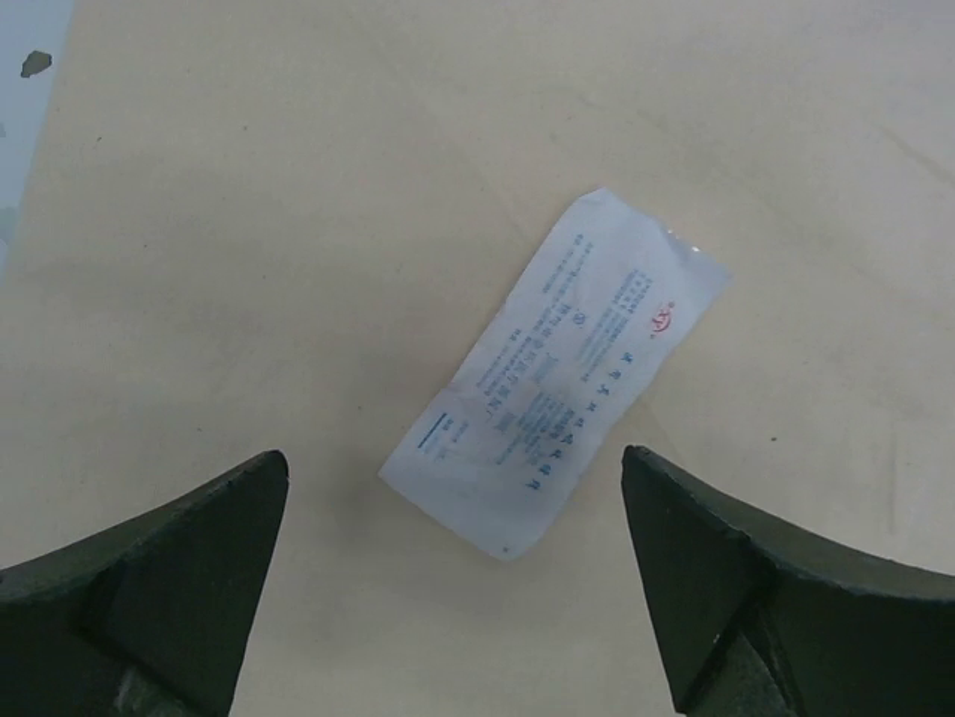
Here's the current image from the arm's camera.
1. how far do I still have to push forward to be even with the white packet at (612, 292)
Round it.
6 cm.
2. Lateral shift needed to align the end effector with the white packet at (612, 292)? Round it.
For the white packet at (612, 292): 5 cm to the right.
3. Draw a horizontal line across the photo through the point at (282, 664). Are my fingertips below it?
No.
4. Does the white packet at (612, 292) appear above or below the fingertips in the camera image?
The white packet at (612, 292) appears above the fingertips in the camera image.
